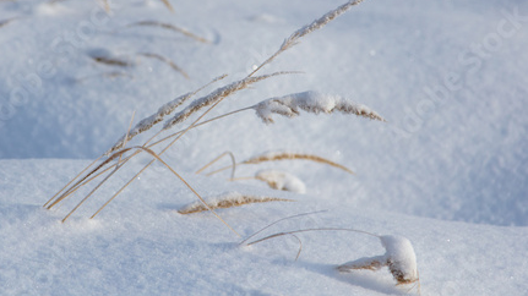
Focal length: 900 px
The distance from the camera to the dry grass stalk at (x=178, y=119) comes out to 73.5cm.
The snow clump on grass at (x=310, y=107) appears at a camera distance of 69.9cm.
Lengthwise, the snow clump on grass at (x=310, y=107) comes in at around 10.3cm.
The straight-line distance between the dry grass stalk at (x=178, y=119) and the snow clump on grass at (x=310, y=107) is 11.1cm.
